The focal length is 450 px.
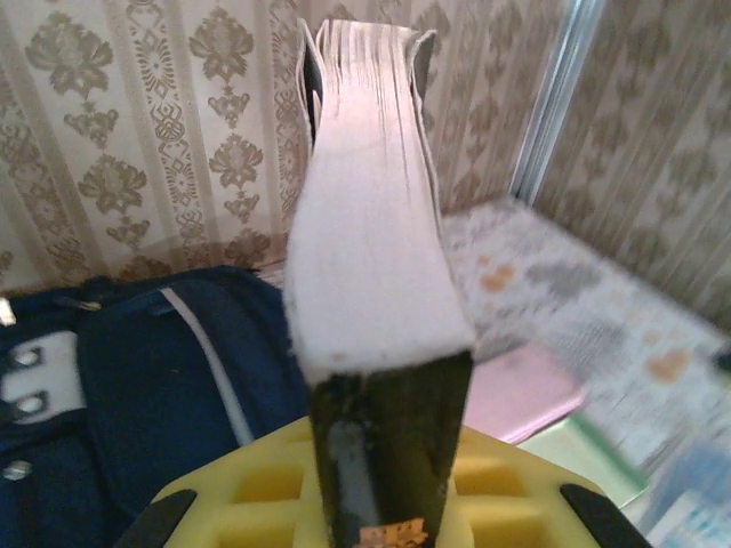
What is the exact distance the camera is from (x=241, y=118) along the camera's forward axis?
529 mm

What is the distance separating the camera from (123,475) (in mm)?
350

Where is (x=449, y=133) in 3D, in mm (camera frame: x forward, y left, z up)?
(729, -131, 233)

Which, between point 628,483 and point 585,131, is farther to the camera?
point 585,131

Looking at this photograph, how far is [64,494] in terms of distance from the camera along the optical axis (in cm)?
33.8

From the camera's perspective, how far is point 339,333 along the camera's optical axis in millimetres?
45

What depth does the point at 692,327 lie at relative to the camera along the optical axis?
0.623m

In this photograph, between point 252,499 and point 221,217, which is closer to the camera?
point 252,499

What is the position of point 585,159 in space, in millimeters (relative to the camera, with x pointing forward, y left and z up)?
(786, -384, 206)

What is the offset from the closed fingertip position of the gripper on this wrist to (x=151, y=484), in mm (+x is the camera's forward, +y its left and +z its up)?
(252, 173, -130)

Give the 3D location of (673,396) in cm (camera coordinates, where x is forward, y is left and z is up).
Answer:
(52.7, -36.4, -14.6)

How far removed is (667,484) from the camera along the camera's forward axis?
0.440 meters

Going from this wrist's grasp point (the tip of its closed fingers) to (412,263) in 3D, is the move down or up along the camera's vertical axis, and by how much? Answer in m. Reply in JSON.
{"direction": "up", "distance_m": 0.036}

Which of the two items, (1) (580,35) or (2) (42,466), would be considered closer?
(2) (42,466)

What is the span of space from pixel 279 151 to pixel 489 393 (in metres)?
0.394

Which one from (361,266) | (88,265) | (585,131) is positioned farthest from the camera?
(585,131)

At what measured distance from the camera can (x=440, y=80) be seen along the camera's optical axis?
2.149ft

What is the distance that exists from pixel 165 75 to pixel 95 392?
322 millimetres

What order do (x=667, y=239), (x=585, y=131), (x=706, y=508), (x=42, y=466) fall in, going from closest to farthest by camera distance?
(x=42, y=466)
(x=706, y=508)
(x=667, y=239)
(x=585, y=131)

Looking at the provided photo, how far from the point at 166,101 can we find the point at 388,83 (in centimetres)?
48.6

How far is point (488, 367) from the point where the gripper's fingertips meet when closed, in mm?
435

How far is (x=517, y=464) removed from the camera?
6.9 centimetres

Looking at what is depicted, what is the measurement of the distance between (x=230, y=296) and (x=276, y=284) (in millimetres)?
138

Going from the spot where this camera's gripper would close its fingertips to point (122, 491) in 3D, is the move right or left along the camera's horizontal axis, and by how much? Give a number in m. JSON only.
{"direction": "left", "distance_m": 0.193}

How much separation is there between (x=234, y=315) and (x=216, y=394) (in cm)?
9.7

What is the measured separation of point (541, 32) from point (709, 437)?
618mm

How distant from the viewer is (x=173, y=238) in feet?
1.876
